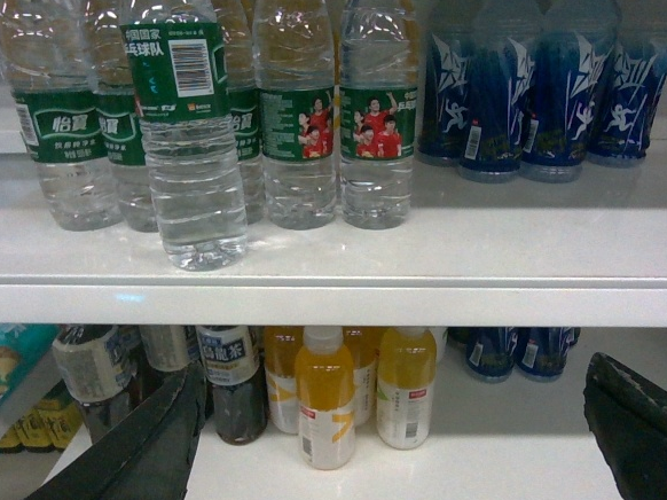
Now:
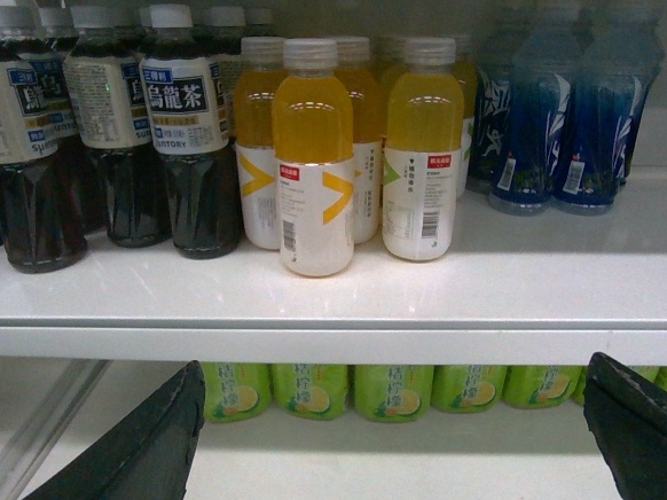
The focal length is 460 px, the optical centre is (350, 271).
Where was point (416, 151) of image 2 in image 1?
[400, 388]
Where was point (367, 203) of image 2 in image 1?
[364, 402]
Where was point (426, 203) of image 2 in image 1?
[408, 418]
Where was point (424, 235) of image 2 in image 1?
[408, 436]
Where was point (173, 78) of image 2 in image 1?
[223, 343]
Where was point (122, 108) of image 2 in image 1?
[180, 345]
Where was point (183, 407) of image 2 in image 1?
on the gripper
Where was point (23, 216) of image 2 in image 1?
[108, 429]
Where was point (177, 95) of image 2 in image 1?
[224, 353]
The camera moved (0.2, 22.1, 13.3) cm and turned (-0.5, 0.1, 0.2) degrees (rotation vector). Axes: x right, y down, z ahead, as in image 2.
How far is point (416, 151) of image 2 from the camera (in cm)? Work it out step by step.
In image 1: (400, 388)
Lens distortion: small
Without the rotation = (400, 388) rotated by (0.5, -0.1, -0.2) degrees = (399, 384)
Disparity in y = 384 − 151 = 233 px
Pixels from centre = 384 − 271 = 113 px
Depth = (focal length × move down − pixels from centre × move ahead) ÷ disparity = (460 × 22.1 − 113 × 13.3) ÷ 233 = (10166 − 1502.9) ÷ 233 = 8663.1 ÷ 233 = 37.2 cm
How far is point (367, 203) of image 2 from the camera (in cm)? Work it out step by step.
In image 1: (364, 402)
Lens distortion: small
Without the rotation = (364, 402) rotated by (0.5, -0.1, -0.2) degrees = (364, 398)
Disparity in y = 398 − 203 = 195 px
Pixels from centre = 398 − 271 = 127 px
Depth = (focal length × move down − pixels from centre × move ahead) ÷ disparity = (460 × 22.1 − 127 × 13.3) ÷ 195 = (10166 − 1689.1) ÷ 195 = 8476.9 ÷ 195 = 43.5 cm
